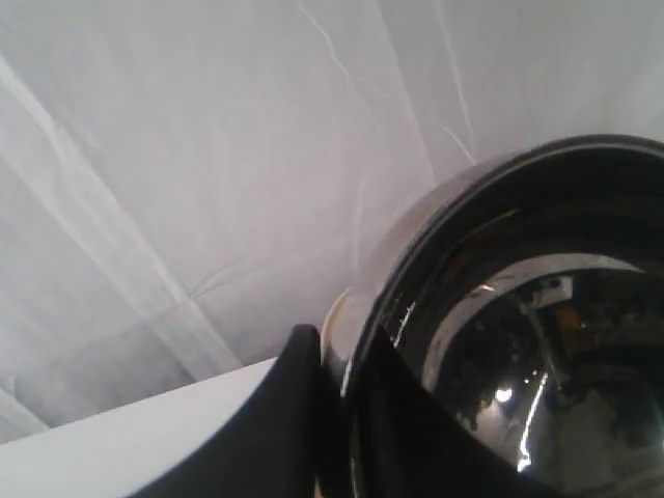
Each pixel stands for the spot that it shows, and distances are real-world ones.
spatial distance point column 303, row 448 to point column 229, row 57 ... 376 mm.
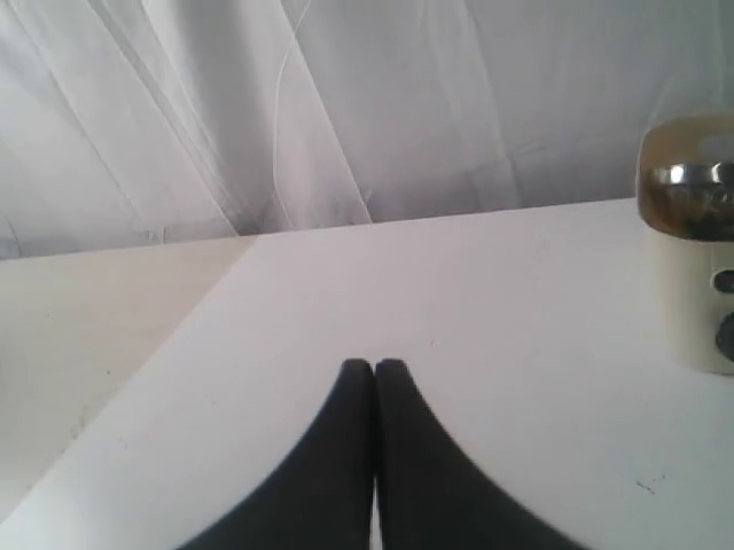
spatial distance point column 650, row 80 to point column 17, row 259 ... 1322 mm.
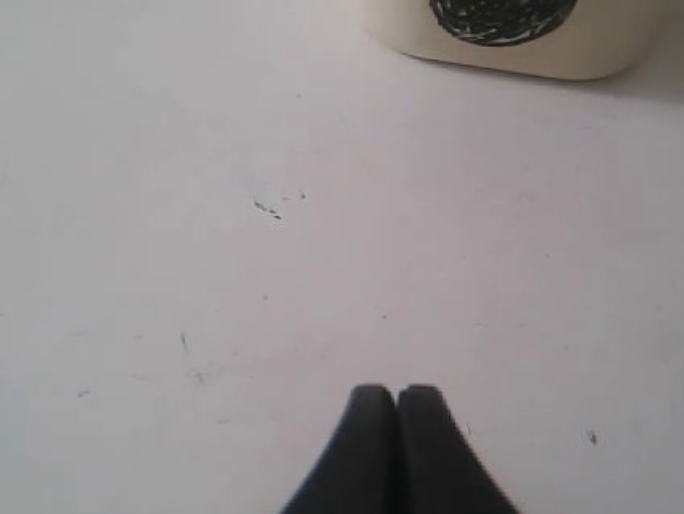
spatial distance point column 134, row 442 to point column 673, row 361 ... 155 mm.
